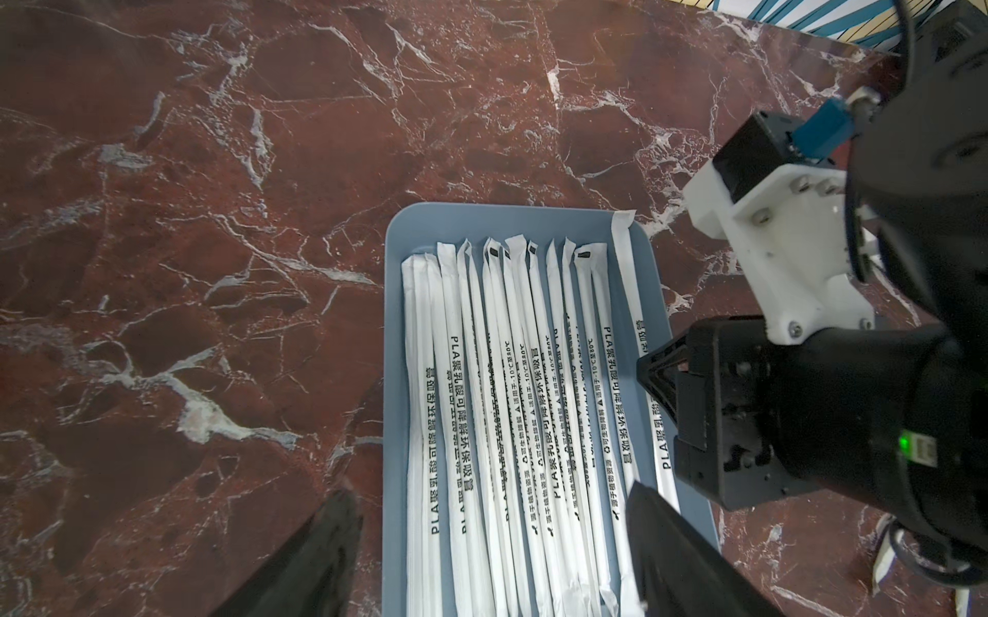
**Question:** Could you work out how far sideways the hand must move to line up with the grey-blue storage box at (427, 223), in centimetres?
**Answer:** 4.4 cm left

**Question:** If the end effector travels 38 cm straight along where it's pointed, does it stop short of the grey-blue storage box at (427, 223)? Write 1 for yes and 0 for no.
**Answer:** 0

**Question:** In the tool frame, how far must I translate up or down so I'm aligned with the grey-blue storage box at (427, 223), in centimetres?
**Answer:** 2.9 cm up

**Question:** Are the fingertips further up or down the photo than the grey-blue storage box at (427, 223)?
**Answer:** down

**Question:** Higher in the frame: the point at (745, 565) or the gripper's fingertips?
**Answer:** the gripper's fingertips

